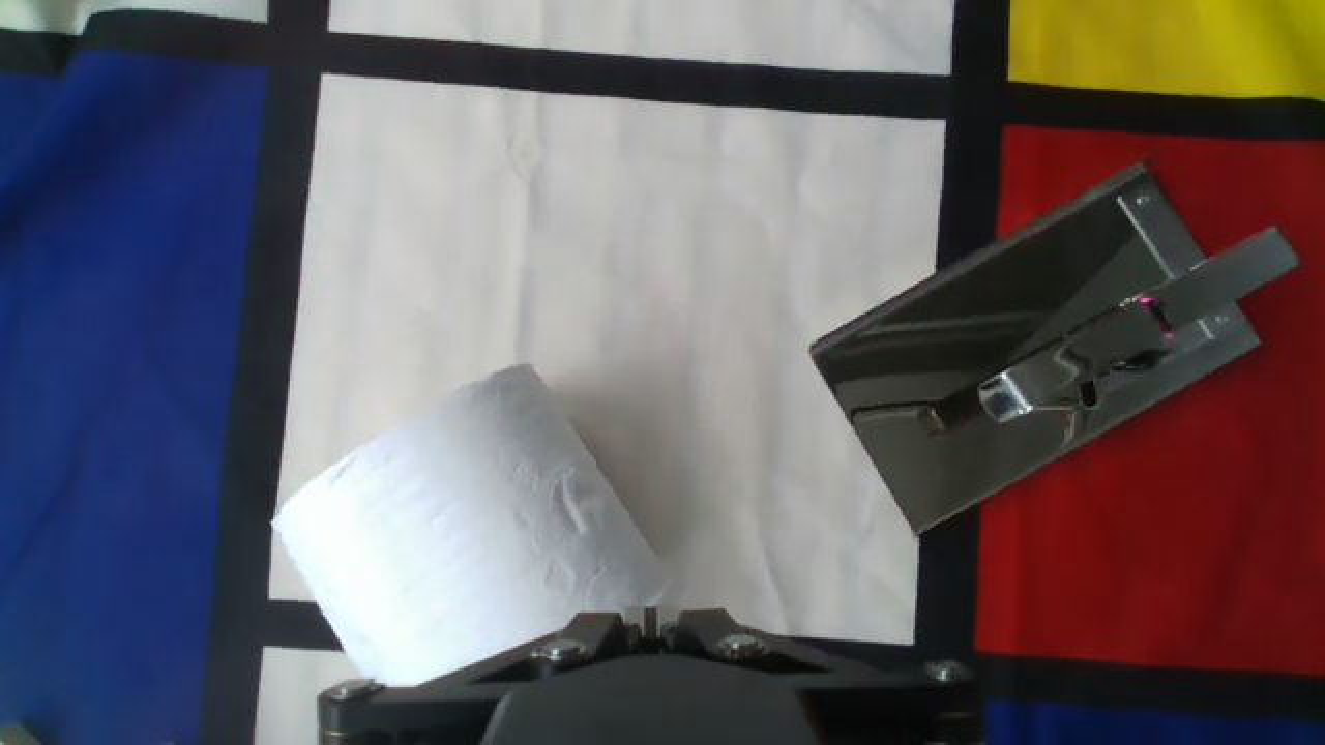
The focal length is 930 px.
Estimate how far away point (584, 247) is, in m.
0.437
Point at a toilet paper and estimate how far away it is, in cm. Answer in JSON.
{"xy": [462, 537], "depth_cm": 32.4}
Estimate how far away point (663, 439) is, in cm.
43.1
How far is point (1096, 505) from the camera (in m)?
0.429
